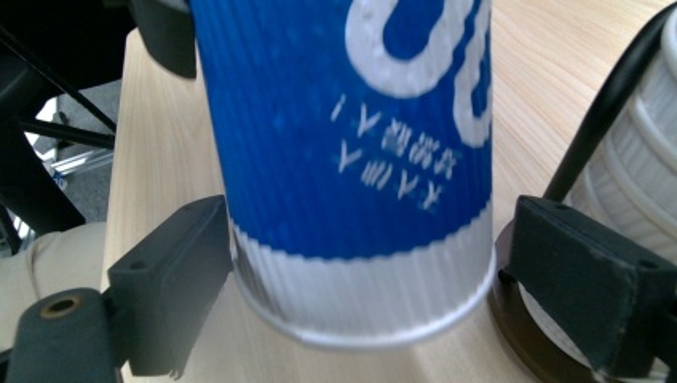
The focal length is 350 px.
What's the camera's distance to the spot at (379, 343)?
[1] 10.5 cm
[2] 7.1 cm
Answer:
2
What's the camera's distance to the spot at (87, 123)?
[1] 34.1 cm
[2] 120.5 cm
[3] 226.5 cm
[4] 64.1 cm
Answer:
2
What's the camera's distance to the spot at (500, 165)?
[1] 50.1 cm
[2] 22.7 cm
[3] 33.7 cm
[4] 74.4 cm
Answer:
2
